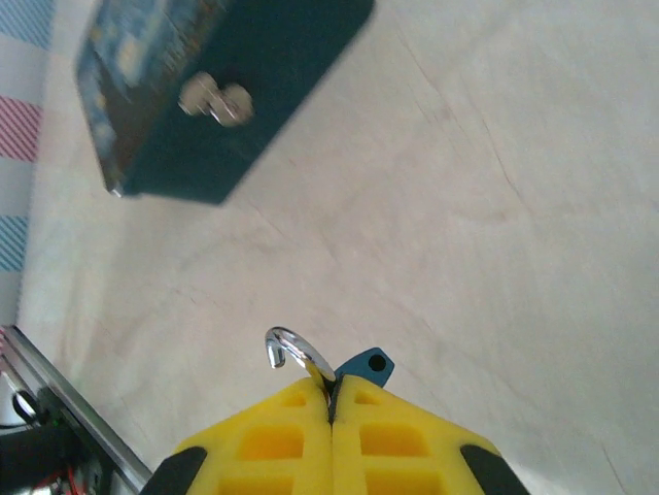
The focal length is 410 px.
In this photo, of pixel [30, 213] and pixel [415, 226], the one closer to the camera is pixel [415, 226].
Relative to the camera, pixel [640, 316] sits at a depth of 0.13 metres.
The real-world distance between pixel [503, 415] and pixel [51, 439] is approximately 0.44 metres.
